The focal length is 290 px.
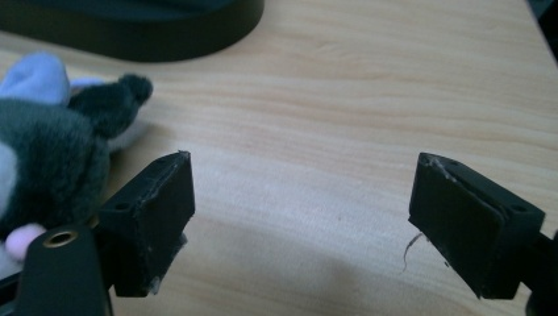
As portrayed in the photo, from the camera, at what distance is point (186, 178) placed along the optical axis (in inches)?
3.62

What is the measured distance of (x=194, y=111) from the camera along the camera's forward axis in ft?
0.536

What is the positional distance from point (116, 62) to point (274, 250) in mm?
152

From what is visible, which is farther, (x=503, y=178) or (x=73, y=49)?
(x=73, y=49)

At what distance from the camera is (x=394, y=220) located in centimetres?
13.8

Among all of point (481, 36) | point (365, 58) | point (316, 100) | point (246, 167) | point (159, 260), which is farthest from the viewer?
point (481, 36)

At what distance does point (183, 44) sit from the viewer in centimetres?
17.3

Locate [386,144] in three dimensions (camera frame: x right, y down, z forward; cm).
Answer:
(6.2, -0.8, 16.2)

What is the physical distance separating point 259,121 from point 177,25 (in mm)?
73

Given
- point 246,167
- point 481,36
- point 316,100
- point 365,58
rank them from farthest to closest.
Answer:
1. point 481,36
2. point 365,58
3. point 316,100
4. point 246,167

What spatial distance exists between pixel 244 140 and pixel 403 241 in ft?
0.308

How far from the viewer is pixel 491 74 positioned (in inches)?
7.98

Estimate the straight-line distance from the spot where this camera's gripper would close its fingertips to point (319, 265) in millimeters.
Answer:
41

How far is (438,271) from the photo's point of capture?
12.7 cm

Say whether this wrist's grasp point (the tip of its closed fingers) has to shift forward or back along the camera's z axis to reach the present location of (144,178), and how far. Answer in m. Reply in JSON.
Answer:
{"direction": "back", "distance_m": 0.034}

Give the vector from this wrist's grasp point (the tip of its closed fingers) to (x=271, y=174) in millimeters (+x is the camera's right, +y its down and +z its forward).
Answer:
(-12, 0, 33)

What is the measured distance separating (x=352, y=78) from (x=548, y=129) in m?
0.127

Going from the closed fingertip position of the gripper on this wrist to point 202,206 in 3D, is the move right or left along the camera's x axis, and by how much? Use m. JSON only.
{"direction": "left", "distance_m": 0.044}

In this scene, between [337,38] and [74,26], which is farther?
[337,38]

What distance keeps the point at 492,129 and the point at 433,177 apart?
12.8 centimetres

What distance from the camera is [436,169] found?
0.083 metres

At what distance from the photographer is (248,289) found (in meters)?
0.117

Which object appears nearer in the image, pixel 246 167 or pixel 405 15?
pixel 246 167

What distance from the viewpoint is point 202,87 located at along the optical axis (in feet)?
0.569

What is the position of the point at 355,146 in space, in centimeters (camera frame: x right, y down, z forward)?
(4.4, -0.7, 15.9)

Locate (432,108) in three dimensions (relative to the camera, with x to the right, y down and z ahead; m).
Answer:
(0.098, -0.032, 0.180)

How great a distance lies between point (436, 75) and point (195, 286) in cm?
19.8
